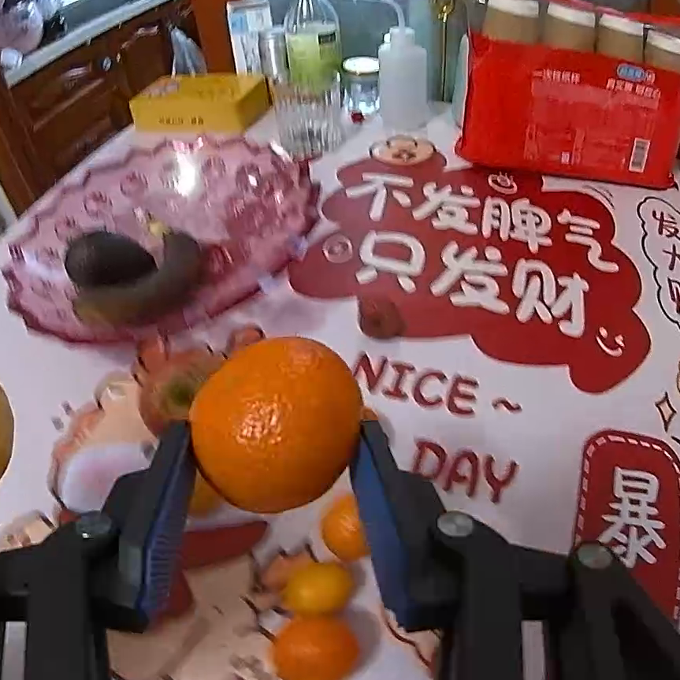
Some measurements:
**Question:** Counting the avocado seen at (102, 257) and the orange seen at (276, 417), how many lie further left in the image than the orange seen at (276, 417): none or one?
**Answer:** One

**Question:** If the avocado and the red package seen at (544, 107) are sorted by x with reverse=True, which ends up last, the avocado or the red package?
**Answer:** The avocado

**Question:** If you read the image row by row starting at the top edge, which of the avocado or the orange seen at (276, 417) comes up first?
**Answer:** The avocado

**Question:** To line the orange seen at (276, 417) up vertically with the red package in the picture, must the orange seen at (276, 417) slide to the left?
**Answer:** No

